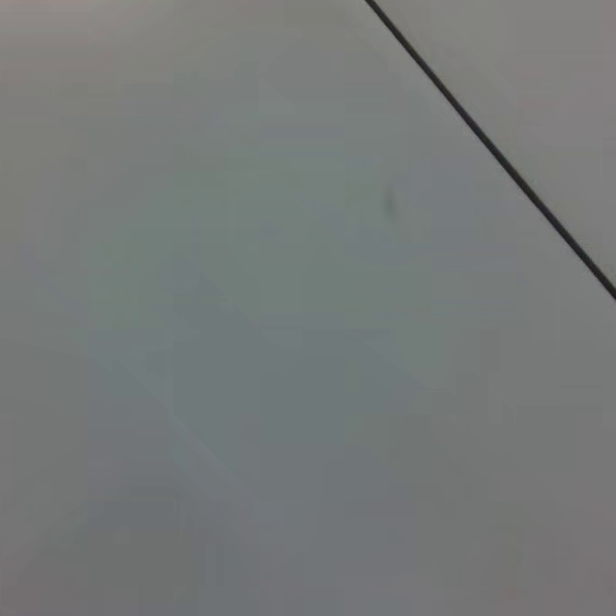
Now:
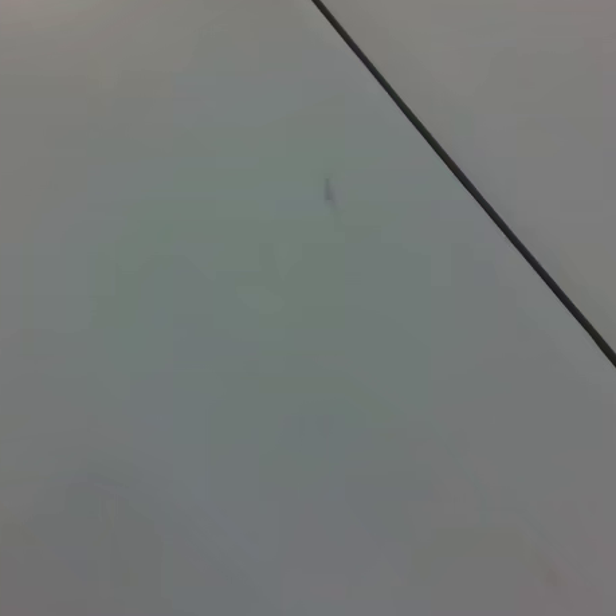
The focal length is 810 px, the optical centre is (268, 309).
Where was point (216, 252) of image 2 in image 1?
[274, 262]
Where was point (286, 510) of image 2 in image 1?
[343, 521]
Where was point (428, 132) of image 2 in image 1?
[491, 142]
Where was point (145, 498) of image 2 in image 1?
[202, 505]
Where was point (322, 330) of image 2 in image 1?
[381, 341]
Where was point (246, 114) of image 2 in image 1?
[305, 125]
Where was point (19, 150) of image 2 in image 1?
[81, 161]
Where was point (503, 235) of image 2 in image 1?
[568, 247]
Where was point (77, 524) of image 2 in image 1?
[134, 529]
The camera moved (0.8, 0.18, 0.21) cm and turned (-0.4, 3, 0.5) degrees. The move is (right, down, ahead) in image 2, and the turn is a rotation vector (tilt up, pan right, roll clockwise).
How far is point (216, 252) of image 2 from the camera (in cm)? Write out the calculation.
Same point in image 1: (274, 262)
Lens distortion: small
Corrected for the turn = (274, 262) rotated by (0.4, -3, -0.5) degrees = (231, 256)
Shift in x = 231 - 216 = 15 px
Pixels from centre = 231 - 268 = -37 px
Depth = (focal length * move right - pixels from centre * move ahead) / shift = (810 * 0.8 - (-37) * 0.21) / 15 = (648 - (-7.77)) / 15 = 655.77 / 15 = 43.7 cm
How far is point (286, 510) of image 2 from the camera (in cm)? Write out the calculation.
Same point in image 1: (343, 521)
Lens distortion: small
Corrected for the turn = (343, 521) rotated by (0.4, -3, -0.5) degrees = (302, 514)
Shift in x = 302 - 286 = 16 px
Pixels from centre = 302 - 268 = 34 px
Depth = (focal length * move right - pixels from centre * move ahead) / shift = (810 * 0.8 - 34 * 0.21) / 16 = (648 - 7.14) / 16 = 640.86 / 16 = 40.1 cm
